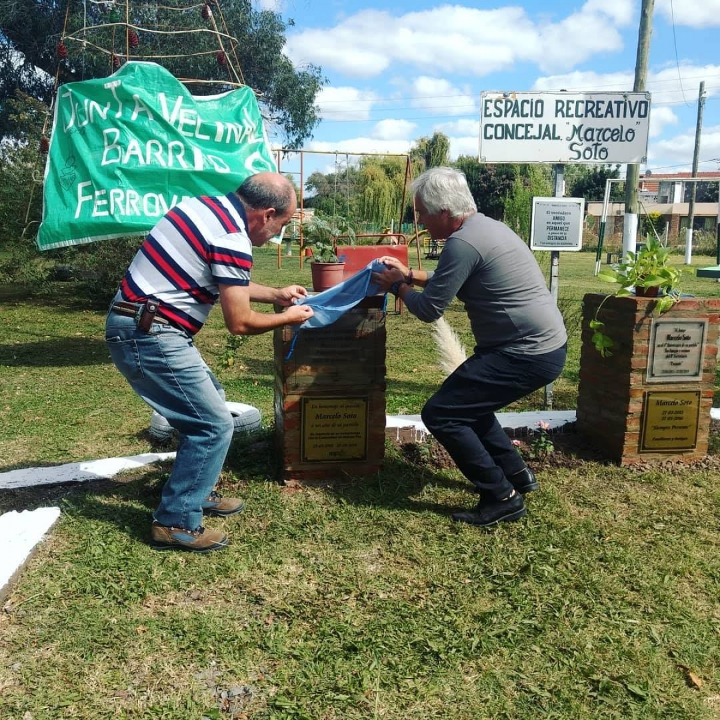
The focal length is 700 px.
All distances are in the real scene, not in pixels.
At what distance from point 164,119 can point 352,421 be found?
4.16 meters

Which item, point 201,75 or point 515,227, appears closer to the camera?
point 515,227

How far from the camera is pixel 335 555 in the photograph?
11.4 feet

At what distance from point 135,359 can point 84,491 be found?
141 cm

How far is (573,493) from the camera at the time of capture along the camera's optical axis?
426 centimetres

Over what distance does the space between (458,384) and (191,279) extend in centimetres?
149

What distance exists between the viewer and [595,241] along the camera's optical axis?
39.9 meters

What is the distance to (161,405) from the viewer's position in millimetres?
3363

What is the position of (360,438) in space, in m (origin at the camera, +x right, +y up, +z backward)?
(0.00, -0.48, -4.32)

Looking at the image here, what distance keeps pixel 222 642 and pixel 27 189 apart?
35.7ft

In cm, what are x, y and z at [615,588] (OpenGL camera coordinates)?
(116, -104, -318)

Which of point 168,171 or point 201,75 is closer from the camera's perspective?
point 168,171

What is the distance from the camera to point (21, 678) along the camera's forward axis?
254 cm

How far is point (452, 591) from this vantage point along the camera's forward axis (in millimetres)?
3172

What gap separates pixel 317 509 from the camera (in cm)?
399

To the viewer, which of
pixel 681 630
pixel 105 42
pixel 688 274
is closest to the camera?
pixel 681 630

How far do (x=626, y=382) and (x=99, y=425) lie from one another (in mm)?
4228

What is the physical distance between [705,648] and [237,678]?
182 centimetres

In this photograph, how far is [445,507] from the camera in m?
4.05

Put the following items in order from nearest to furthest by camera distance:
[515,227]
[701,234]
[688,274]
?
[688,274] < [515,227] < [701,234]

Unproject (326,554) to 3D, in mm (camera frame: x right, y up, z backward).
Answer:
(-166, -970, -3496)

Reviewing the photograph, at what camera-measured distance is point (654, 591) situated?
316cm

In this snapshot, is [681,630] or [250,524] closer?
[681,630]
